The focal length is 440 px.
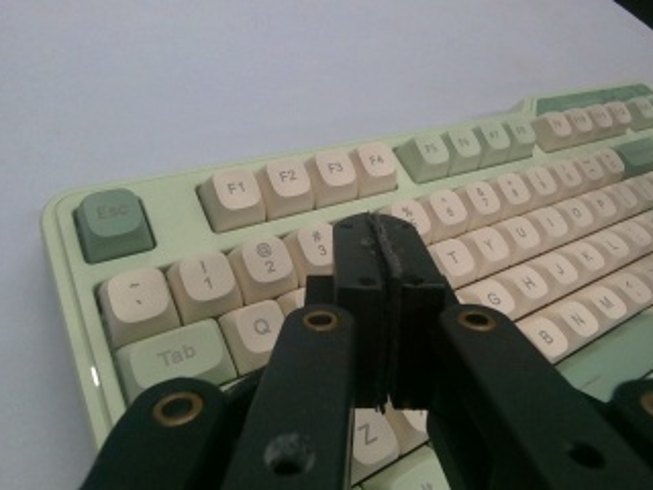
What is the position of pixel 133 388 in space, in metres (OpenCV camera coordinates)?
(-0.047, 0.035, 0.106)

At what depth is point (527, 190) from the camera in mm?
190

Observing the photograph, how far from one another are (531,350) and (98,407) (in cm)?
9.8

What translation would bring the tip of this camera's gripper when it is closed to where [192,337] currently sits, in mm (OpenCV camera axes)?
(-45, 18, 3)

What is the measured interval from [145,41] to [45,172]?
10.4cm

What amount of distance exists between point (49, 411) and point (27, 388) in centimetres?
1.0

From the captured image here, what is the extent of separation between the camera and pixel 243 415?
0.214 ft

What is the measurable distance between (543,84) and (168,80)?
26.7cm

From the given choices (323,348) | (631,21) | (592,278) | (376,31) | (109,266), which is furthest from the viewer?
(631,21)

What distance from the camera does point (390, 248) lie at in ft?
0.288

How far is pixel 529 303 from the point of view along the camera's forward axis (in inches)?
6.18

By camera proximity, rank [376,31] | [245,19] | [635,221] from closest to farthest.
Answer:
1. [635,221]
2. [245,19]
3. [376,31]

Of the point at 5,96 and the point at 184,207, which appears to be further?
the point at 5,96

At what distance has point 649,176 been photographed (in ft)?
0.744

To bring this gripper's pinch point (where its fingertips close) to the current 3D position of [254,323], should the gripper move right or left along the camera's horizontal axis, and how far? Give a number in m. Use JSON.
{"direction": "left", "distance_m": 0.030}

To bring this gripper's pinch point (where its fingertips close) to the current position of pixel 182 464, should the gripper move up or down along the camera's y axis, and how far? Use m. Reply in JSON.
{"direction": "down", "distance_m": 0.018}

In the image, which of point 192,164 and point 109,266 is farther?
point 192,164

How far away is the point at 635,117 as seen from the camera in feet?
0.836

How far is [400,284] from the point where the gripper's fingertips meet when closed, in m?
0.036

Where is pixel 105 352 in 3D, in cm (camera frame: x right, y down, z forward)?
(-5.7, 2.8, 11.3)

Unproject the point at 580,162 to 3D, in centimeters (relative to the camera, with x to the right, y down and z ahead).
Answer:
(12.1, -3.9, 20.9)

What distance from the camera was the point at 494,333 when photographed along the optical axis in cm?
7.0

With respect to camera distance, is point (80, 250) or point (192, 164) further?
point (192, 164)

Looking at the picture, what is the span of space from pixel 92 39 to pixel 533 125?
0.231 m

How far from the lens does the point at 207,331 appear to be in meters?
0.117

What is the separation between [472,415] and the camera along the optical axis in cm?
6.1

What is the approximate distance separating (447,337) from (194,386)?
0.039 meters
